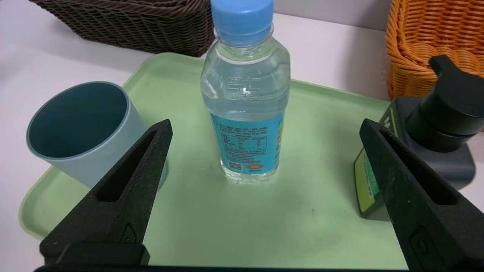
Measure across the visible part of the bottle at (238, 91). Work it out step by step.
Actual size ≈ 5.7 cm
Endpoints: (201, 91), (289, 91)
Size in pixels = 289 - 201 = 88 px
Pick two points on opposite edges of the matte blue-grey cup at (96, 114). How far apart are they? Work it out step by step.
Actual size ≈ 7.0 cm
Endpoints: (51, 163), (122, 88)
Size in pixels = sqrt((122 - 51)^2 + (163 - 88)^2) = 103 px
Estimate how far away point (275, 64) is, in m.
0.150
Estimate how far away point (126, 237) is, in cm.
7.2
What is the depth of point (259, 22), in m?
0.123
